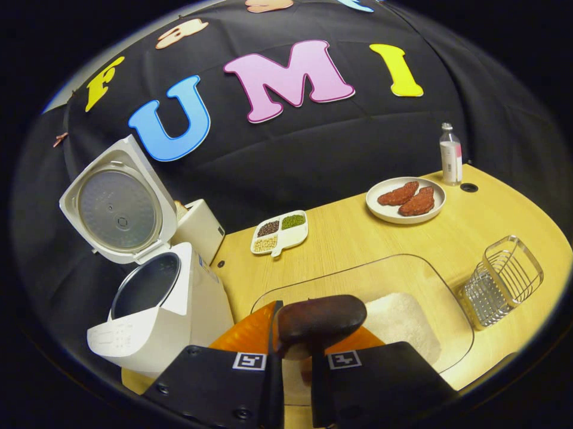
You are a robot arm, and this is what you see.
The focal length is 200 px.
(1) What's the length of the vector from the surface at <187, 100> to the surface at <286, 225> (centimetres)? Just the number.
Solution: 57.6
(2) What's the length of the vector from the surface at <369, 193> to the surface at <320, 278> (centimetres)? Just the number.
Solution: 29.8
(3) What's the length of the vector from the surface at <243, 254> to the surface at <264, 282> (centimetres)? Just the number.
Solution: 14.6
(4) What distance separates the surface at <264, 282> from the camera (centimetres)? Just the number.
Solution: 37.8
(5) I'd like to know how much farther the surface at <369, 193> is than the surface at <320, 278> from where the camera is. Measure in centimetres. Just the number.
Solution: 15.2
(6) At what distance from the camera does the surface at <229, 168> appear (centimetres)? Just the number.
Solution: 60.9
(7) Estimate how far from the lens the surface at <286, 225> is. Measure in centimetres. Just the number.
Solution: 52.6
